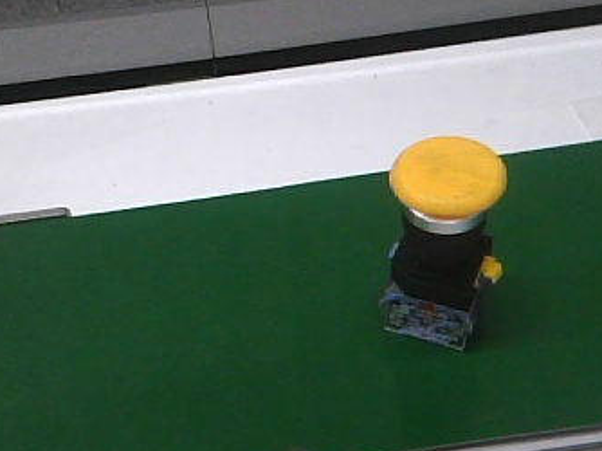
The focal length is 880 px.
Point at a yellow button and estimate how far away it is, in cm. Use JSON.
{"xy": [447, 177], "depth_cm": 29.2}
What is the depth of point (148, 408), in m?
0.329
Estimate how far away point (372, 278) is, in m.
0.362
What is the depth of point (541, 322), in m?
0.340
